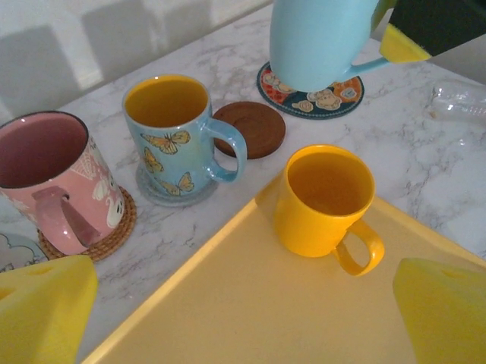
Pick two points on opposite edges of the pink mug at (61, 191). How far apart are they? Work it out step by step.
Real span ≈ 13.9 cm
Edge pixels: (21, 117), (91, 246)
Span in pixels = √((91 − 21)² + (246 − 117)²) = 147 px
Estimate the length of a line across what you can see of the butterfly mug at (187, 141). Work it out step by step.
Real span ≈ 13.1 cm
Edge pixels: (160, 76), (206, 185)
Span in pixels = √((206 − 160)² + (185 − 76)²) = 118 px
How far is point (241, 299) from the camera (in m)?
0.293
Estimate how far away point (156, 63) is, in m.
0.536
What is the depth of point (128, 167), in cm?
39.2
